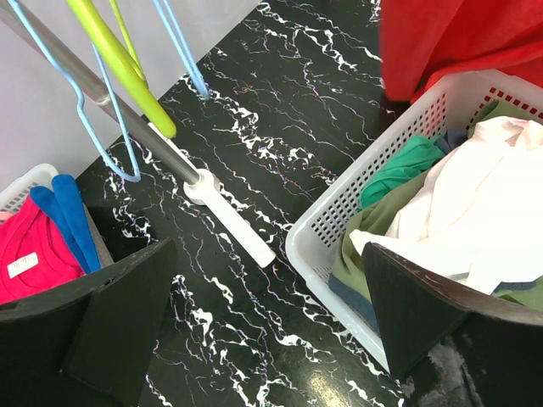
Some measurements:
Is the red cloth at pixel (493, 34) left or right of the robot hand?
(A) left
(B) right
(B) right
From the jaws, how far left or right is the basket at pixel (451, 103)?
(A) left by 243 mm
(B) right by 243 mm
(B) right by 243 mm
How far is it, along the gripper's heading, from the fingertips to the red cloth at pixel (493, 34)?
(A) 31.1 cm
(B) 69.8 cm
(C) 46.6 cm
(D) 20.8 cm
(A) 31.1 cm
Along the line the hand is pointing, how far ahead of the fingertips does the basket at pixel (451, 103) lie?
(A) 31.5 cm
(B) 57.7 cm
(A) 31.5 cm
